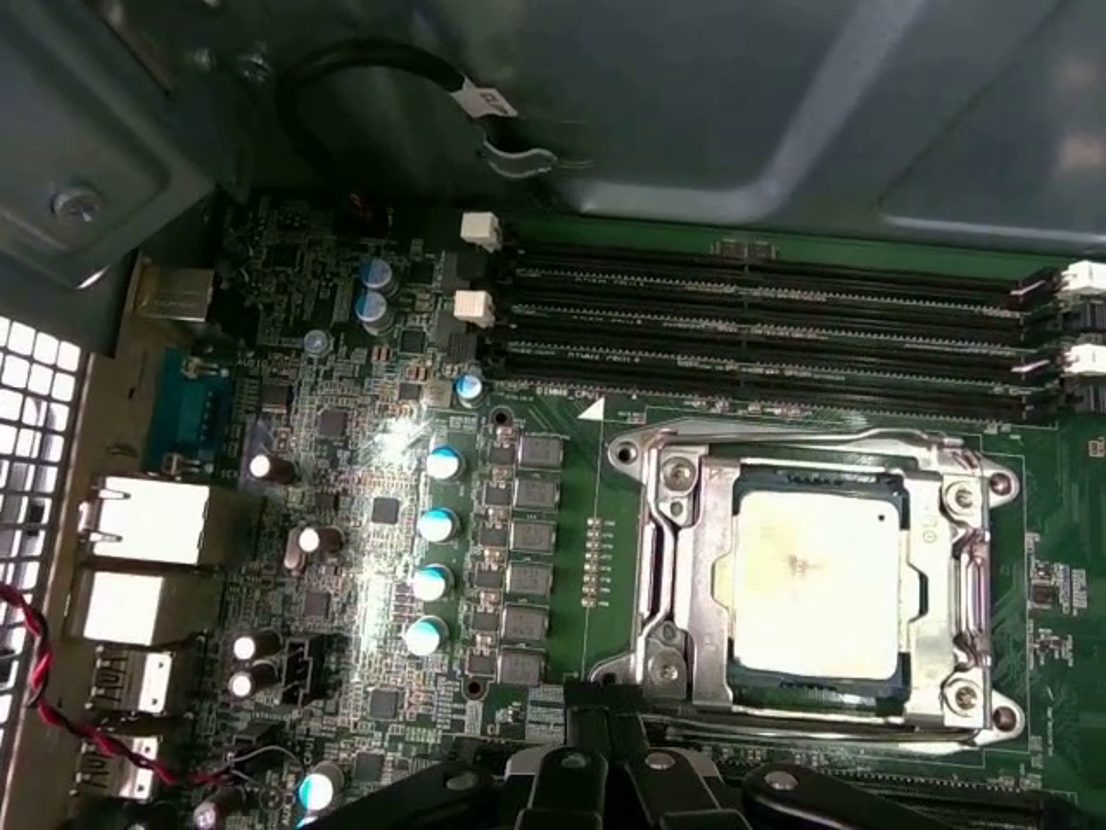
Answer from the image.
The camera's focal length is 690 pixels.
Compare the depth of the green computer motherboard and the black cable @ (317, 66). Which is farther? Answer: the green computer motherboard
